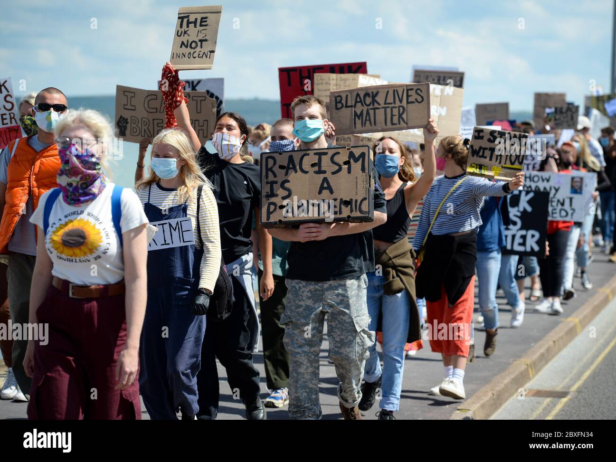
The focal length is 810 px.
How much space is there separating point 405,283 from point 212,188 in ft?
5.31

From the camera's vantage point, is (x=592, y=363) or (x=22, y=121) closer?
(x=22, y=121)

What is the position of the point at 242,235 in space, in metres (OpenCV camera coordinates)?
(-0.45, 0.03, 5.56)

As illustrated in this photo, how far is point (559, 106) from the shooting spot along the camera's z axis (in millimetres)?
16108

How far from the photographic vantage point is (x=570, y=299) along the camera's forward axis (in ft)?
40.6

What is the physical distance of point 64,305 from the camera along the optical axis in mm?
3655

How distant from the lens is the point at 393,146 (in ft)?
19.9

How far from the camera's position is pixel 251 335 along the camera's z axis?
18.2ft

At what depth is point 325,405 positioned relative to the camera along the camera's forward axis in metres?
6.57

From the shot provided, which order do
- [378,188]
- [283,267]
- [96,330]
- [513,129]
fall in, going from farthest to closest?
[513,129], [283,267], [378,188], [96,330]

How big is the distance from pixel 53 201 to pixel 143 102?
3.01 meters

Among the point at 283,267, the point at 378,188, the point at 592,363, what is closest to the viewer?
the point at 378,188

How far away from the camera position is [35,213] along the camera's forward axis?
375 cm

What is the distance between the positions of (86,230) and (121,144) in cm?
241

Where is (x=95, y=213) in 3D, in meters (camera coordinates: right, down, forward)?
(-0.97, -0.08, 3.66)

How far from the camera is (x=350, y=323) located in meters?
4.97

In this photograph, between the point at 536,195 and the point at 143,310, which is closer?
the point at 143,310

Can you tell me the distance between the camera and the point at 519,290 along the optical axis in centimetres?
1113

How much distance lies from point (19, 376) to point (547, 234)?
309 inches

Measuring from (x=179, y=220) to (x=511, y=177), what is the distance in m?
3.33

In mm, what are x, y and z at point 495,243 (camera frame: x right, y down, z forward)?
(1868, 123, 8054)

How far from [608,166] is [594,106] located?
3948mm

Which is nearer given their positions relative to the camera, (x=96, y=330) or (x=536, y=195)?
(x=96, y=330)
